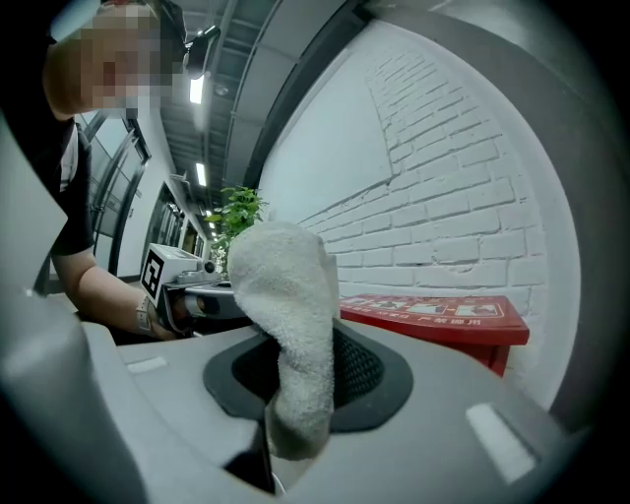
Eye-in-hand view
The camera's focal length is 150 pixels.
For this image, determine the depth of the point at (372, 134). Reply in plain English.
Answer: 56.8 cm, roughly.
For this image, determine the depth of the point at (361, 305). Reply in plain English.
Answer: 29.4 cm, roughly.
For this image, determine the depth of the point at (232, 169). Reply in plain English.
Answer: 321.2 cm, roughly.
For this image, determine the depth of the point at (248, 159). Reply in plain English.
Answer: 293.7 cm, roughly.
For this image, determine the depth of the point at (305, 165). Reply in plain English.
Answer: 114.7 cm, roughly.
